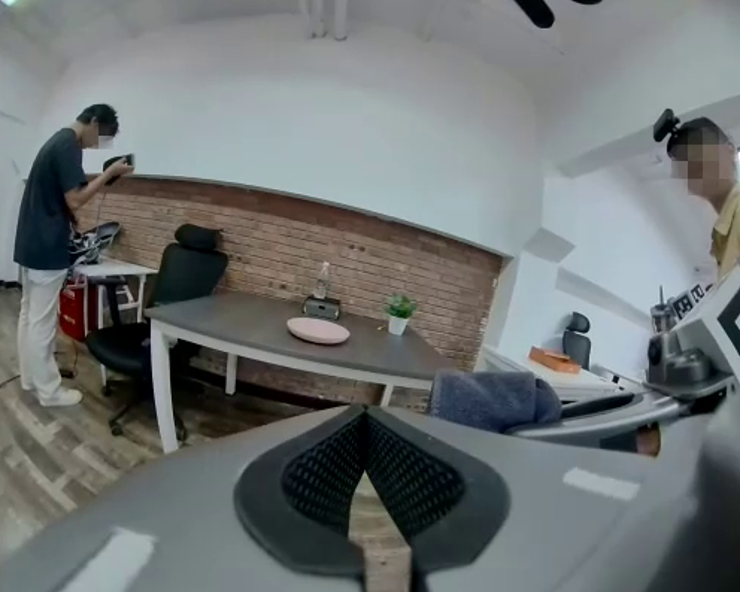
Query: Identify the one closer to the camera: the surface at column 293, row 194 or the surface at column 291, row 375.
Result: The surface at column 293, row 194
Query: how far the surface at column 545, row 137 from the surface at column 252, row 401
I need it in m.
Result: 3.12 m
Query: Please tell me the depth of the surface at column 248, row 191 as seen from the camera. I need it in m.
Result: 1.32 m
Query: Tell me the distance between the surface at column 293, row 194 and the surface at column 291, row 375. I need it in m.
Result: 1.20 m
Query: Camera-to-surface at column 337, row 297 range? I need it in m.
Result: 1.46 m
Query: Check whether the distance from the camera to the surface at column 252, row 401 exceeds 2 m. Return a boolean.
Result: False
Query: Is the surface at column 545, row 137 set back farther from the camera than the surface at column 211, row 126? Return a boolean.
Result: True
